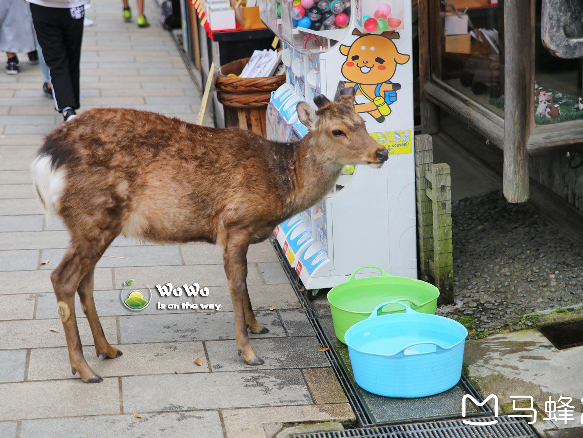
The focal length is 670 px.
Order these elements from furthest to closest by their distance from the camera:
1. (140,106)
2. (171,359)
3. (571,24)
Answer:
(140,106) → (171,359) → (571,24)

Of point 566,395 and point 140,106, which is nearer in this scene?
point 566,395

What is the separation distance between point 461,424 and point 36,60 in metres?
10.2

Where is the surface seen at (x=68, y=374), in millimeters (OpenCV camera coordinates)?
(-1347, 936, 4043)

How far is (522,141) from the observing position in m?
4.31

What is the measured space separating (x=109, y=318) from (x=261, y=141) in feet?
5.44

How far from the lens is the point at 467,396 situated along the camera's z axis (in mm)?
3770

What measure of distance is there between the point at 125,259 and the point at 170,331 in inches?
50.7

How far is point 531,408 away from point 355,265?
1670 millimetres

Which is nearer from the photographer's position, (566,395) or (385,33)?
(566,395)

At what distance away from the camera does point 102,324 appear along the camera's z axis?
467cm

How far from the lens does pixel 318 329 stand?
4678 millimetres

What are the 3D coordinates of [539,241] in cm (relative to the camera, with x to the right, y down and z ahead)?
(202, 18, 550)

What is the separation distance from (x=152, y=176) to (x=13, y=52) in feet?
24.8

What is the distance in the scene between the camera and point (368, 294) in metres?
4.70

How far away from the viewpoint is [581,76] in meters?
4.80

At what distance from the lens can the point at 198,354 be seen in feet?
14.2

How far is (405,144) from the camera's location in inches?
187

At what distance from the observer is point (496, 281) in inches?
202

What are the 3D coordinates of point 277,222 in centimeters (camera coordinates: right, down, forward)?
(-9, 2, 434)

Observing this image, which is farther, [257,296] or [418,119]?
[418,119]

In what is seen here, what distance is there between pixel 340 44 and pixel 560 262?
239 centimetres

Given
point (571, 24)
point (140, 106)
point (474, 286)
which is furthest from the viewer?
point (140, 106)
